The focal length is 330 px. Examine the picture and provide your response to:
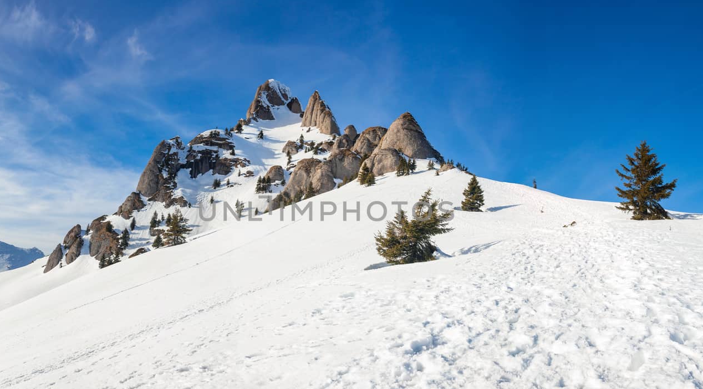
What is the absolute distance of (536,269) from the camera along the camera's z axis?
11223mm

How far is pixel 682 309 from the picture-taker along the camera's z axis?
263 inches

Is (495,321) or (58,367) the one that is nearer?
(495,321)

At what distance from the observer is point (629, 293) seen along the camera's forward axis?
795cm

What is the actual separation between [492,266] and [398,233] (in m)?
5.39

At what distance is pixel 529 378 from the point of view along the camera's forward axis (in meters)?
4.78

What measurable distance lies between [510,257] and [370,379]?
34.0 feet

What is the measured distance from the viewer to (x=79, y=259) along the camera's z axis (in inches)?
2432

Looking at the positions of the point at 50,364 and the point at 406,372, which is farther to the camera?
the point at 50,364

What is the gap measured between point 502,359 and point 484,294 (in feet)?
11.9

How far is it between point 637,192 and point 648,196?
0.68 meters

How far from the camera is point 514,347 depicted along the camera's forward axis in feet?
18.8

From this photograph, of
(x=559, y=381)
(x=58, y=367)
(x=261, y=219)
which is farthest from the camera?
(x=261, y=219)

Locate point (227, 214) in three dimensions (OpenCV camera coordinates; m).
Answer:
(-28.22, 4.56, 72.12)

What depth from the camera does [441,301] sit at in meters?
8.47

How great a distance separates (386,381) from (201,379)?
3452mm

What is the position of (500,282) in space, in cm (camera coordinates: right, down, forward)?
(423, 258, 983)

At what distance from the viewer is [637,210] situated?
81.0 ft

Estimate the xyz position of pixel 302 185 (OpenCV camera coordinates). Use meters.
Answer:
(-11.78, -1.96, 76.17)

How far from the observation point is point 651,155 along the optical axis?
24.0 meters

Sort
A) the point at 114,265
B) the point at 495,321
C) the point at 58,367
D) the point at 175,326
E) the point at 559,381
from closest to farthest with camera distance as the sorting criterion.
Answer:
the point at 559,381 < the point at 495,321 < the point at 58,367 < the point at 175,326 < the point at 114,265

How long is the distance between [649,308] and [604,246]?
8223 mm
